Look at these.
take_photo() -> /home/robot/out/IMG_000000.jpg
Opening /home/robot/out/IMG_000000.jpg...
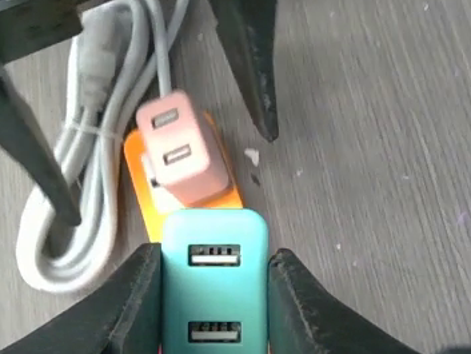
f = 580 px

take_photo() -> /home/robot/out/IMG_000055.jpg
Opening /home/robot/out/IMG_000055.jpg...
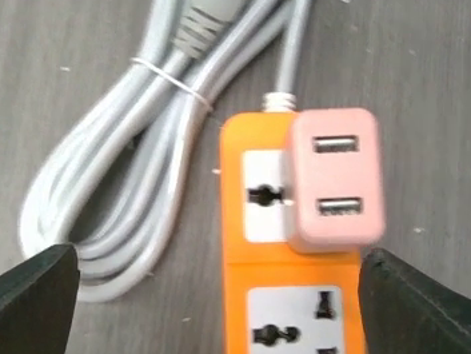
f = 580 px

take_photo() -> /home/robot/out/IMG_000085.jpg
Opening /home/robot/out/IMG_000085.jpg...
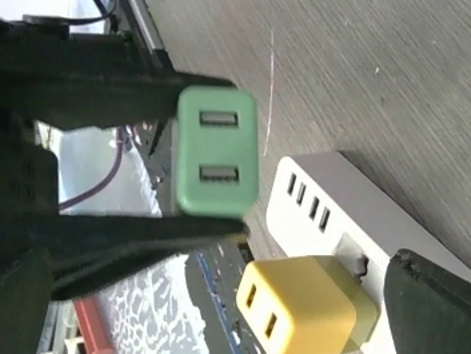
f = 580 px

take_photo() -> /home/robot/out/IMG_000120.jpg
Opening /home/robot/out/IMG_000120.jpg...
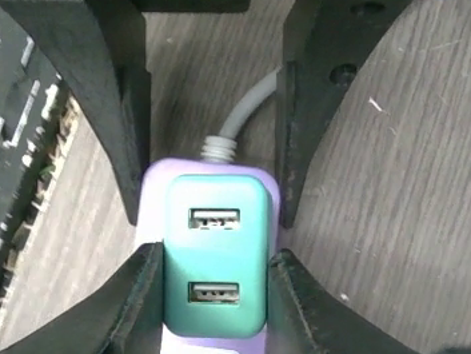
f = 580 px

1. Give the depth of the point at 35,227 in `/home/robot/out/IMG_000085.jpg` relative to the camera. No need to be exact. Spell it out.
one hundred sixty-five millimetres
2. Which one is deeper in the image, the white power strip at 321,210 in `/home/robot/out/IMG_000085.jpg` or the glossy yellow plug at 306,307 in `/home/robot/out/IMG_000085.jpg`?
the white power strip
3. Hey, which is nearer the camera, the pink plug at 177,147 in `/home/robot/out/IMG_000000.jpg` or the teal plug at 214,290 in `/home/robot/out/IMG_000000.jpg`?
the teal plug
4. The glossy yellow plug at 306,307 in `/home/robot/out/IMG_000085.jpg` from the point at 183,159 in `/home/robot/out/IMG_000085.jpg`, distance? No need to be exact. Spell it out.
eighty-four millimetres
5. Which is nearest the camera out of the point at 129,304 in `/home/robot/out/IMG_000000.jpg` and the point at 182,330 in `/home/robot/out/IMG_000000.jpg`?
the point at 129,304 in `/home/robot/out/IMG_000000.jpg`
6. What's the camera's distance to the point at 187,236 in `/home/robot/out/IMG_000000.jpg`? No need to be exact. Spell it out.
one hundred thirty-four millimetres
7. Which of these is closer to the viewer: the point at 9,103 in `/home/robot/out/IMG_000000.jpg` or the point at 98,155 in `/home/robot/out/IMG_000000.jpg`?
the point at 9,103 in `/home/robot/out/IMG_000000.jpg`
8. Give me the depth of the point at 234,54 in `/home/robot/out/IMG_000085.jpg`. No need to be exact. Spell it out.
four hundred six millimetres
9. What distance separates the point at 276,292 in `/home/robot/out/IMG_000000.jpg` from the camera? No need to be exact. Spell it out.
one hundred sixteen millimetres
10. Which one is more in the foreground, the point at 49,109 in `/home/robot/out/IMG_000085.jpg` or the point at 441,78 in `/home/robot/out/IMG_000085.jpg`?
the point at 49,109 in `/home/robot/out/IMG_000085.jpg`
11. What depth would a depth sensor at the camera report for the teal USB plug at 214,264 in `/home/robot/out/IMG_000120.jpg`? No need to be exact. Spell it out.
one hundred thirty-eight millimetres
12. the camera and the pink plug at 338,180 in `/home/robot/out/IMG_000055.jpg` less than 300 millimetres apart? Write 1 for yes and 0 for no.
1
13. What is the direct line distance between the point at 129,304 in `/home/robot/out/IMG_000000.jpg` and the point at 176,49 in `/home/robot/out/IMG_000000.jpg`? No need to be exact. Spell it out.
two hundred sixty-four millimetres
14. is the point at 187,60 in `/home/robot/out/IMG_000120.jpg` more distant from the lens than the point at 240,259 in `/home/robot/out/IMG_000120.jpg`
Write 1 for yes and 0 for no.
1
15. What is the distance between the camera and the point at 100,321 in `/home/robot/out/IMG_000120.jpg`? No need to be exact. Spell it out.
ninety-three millimetres
